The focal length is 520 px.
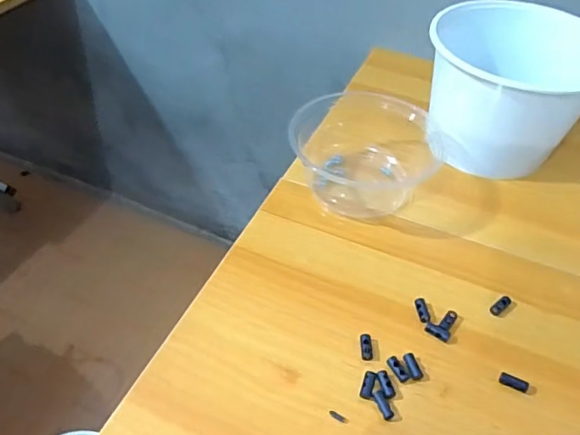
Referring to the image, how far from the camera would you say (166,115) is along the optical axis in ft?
2.892

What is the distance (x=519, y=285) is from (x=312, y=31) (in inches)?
16.90

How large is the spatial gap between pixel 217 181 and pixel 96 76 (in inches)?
10.99

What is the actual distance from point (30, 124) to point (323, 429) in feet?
3.311

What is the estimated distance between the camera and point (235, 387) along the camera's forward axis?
13.41 inches

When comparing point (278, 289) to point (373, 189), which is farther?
point (373, 189)

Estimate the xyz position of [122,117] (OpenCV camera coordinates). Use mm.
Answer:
(-314, -186, 972)

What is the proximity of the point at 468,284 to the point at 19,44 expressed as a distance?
86.9cm

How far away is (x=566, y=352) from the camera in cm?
36.9

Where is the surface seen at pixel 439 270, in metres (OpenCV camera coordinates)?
(0.120, 0.043, 0.417)

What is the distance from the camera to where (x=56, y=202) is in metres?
1.181

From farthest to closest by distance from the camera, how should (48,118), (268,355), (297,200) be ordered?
(48,118), (297,200), (268,355)

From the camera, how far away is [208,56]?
2.511ft

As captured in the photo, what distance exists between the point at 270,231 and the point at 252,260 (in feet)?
0.111

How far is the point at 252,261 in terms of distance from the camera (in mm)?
420

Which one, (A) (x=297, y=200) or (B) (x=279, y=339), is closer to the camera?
(B) (x=279, y=339)

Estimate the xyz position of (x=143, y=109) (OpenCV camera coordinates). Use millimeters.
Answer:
(-266, -195, 940)

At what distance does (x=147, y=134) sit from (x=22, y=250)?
0.386 metres

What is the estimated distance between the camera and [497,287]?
406mm

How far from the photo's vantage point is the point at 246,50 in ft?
2.426

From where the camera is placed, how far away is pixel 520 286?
1.337 feet

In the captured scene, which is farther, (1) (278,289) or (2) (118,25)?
(2) (118,25)

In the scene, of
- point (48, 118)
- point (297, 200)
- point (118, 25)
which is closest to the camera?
point (297, 200)
